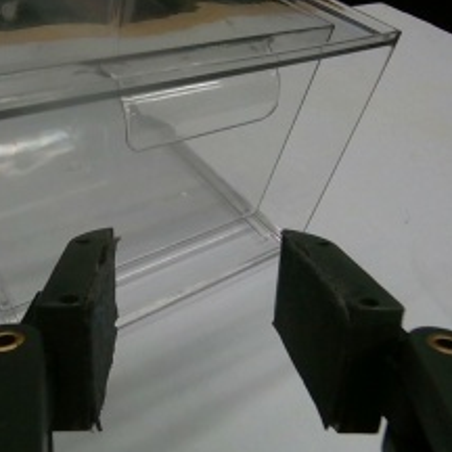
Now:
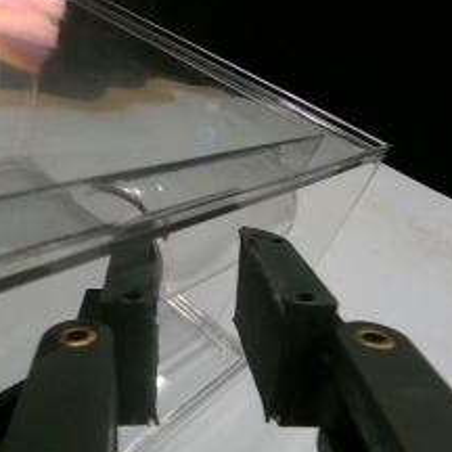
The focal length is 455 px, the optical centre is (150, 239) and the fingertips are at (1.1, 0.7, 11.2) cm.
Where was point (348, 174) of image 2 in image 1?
[349, 57]
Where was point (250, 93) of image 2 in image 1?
out of view
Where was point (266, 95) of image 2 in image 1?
out of view
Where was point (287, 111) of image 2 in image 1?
[308, 12]
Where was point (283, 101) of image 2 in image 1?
out of view
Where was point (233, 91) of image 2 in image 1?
out of view
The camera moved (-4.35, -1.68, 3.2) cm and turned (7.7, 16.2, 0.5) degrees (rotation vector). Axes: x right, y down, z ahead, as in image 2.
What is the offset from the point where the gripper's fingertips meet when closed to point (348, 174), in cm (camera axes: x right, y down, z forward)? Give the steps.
In image 1: (349, 57)
Lens distortion: small
With the camera's turn undone = (349, 57) rotated by (-7.7, -16.2, -0.5) degrees = (203, 135)
Parallax in x = 203 - 348 = -145 px
Pixels from centre = 203 - 150 = 53 px
Depth = (focal length * move right - pixels from centre * move ahead) / parallax = (455 * (-4.35) - 53 * 3.2) / (-145) = (-1979.25 - 169.6) / (-145) = -2148.85 / (-145) = 14.8 cm
Right of the camera = (x - centre x) * depth / focal length = (348 - 150) * 14.8 / 455 = 6.4 cm
Down from the camera = (y - centre y) * depth / focal length = (174 - 239) * 14.8 / 455 = -2.1 cm
Offset = (right, down, depth) - fingertips = (6.4, -2.1, 14.8) - (1.1, 0.7, 11.2) = (5.3, -2.8, 3.6) cm
Between the fingers? no
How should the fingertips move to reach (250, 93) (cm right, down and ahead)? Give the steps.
In image 1: out of view, so can't triangulate
Depth by eye ≈ 17.6 cm
Right of the camera = (x - centre x) * depth / focal length = (250 - 150) * 17.6 / 455 = 3.9 cm
Down from the camera = (y - centre y) * depth / focal length = (93 - 239) * 17.6 / 455 = -5.6 cm
Offset = (right, down, depth) - fingertips = (3.9, -5.6, 17.6) - (1.1, 0.7, 11.2) = (2.8, -6.3, 6.4) cm
Between the fingers? no
